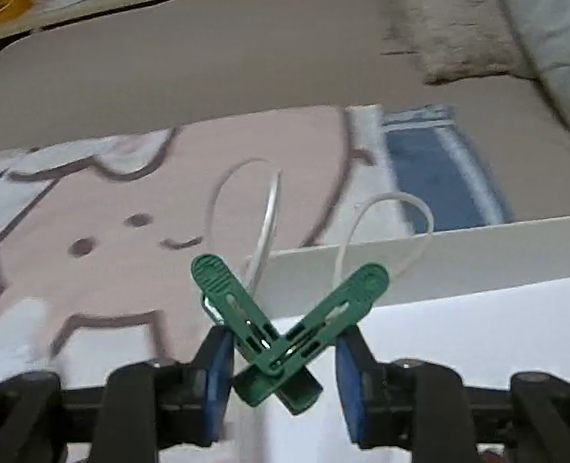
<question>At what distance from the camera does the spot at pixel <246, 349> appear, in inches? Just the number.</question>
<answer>5.1</answer>
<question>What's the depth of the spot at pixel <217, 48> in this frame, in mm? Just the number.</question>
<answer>780</answer>
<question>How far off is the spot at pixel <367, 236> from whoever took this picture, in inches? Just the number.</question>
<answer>15.7</answer>
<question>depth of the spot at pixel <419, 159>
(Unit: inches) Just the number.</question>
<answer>18.4</answer>
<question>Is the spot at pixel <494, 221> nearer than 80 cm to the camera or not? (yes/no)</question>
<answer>yes</answer>
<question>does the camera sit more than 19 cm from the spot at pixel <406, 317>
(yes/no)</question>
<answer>yes</answer>
